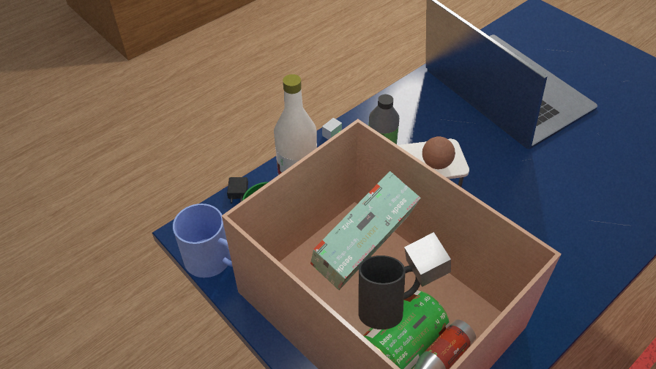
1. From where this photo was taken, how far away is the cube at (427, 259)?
Approximately 0.9 meters
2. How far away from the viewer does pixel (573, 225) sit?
Approximately 1.2 meters
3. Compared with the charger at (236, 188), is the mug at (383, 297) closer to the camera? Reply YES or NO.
YES
